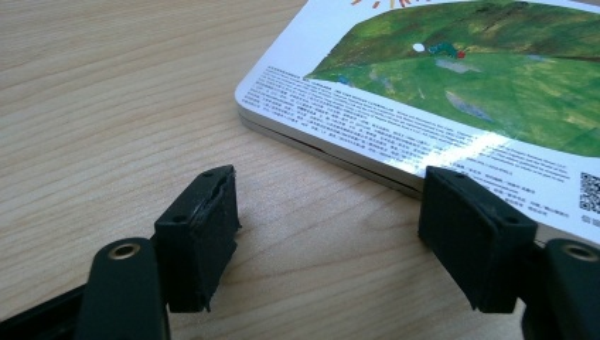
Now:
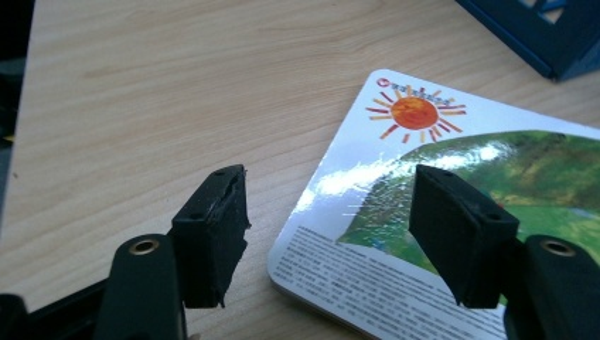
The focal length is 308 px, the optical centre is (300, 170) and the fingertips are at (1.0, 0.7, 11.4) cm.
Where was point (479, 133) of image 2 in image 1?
[446, 2]
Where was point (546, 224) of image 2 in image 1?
[503, 66]
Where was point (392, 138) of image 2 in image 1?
[363, 4]
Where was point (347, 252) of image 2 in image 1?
[313, 86]
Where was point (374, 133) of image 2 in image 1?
[346, 1]
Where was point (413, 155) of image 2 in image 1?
[382, 16]
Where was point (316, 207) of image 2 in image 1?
[286, 51]
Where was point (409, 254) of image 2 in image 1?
[372, 86]
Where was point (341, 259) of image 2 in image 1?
[307, 91]
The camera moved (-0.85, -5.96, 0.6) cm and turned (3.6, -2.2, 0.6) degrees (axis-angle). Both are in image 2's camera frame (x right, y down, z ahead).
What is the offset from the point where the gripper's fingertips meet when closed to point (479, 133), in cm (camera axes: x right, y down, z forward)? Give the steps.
Match in image 1: (446, 2)
Lens distortion: small
With the camera's turn undone = (446, 2) rotated by (-3.6, 2.2, -0.6) degrees = (454, 22)
Parallax in y = 22 - 133 = -111 px
Pixels from centre = 22 - 170 = -148 px
Depth = (focal length * move down - pixels from centre * move ahead) / parallax = (308 * (-5.96) - (-148) * 0.6) / (-111) = (-1835.68 - (-88.8)) / (-111) = -1746.88 / (-111) = 15.7 cm
Right of the camera = (x - centre x) * depth / focal length = (479 - 300) * 15.7 / 308 = 9.1 cm
Down from the camera = (y - centre y) * depth / focal length = (133 - 170) * 15.7 / 308 = -1.9 cm
Offset = (right, down, depth) - fingertips = (9.1, -1.9, 15.7) - (1.0, 0.7, 11.4) = (8.1, -2.6, 4.3) cm
Between the fingers? no
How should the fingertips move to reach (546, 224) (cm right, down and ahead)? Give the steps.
Match in image 1: (503, 66)
Lens distortion: small
With the camera's turn undone = (503, 66) rotated by (-3.6, 2.2, -0.6) degrees = (515, 83)
Parallax in y = 83 - 224 = -141 px
Pixels from centre = 83 - 170 = -87 px
Depth = (focal length * move down - pixels from centre * move ahead) / parallax = (308 * (-5.96) - (-87) * 0.6) / (-141) = (-1835.68 - (-52.2)) / (-141) = -1783.48 / (-141) = 12.6 cm
Right of the camera ≈ 10.2 cm
Down from the camera ≈ 2.3 cm
Offset = (right, down, depth) - fingertips = (10.2, 2.3, 12.6) - (1.0, 0.7, 11.4) = (9.2, 1.6, 1.2) cm
Between the fingers? no
